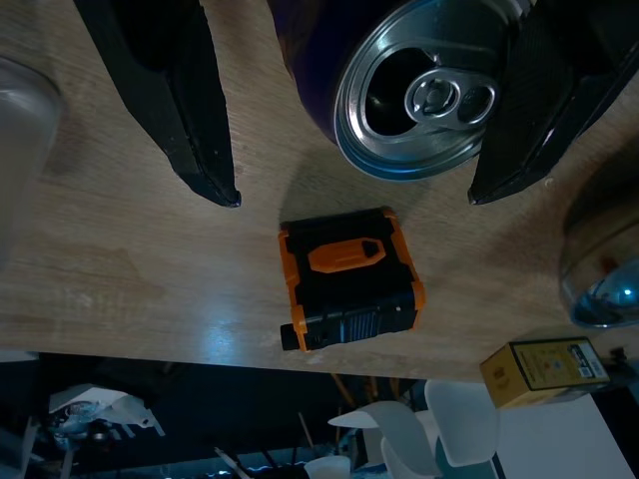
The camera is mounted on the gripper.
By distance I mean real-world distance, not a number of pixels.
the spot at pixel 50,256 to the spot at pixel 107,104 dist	5 in.
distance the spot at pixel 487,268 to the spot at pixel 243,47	12 in.
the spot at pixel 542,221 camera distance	13 in.
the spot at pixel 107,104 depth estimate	8 in.
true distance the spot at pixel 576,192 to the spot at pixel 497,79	10 in.
